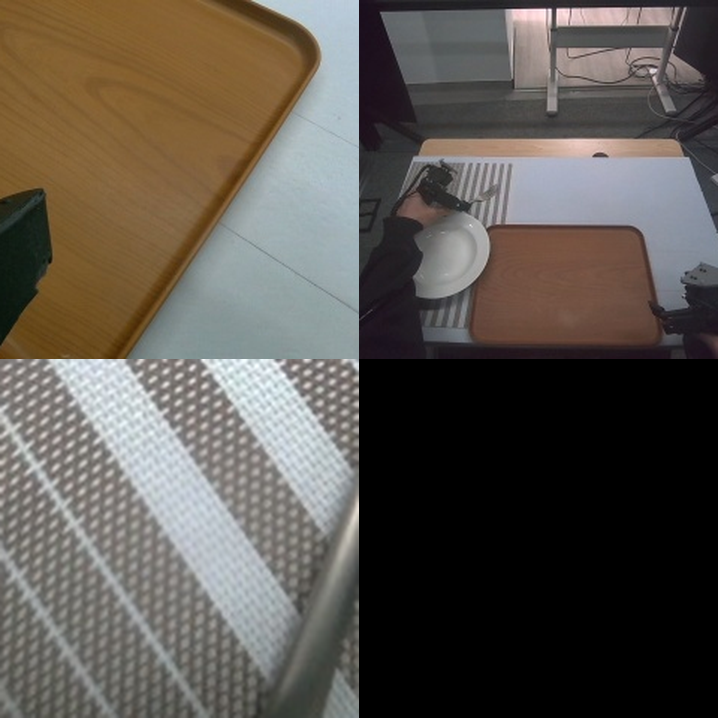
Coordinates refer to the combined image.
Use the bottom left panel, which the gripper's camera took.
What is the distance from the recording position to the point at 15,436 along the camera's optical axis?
0.109 meters

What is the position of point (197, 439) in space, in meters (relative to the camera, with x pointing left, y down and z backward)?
(-0.003, -0.017, -0.110)

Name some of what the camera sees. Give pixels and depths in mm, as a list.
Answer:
- placemat (71, 448): 109 mm
- fork (354, 535): 106 mm

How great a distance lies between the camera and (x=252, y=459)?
0.360 ft

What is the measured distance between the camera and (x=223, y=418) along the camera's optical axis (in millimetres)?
110

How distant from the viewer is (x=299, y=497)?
10.9 centimetres

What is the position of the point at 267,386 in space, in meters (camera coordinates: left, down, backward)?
(-0.016, -0.027, -0.111)

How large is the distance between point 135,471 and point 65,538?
0.016 m

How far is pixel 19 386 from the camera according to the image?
4.34 inches

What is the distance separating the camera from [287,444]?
110 mm

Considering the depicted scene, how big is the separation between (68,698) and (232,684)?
2.7 centimetres

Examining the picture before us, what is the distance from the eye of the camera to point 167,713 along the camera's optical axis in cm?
10.5

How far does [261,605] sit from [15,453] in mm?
49

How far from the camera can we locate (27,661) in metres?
0.105
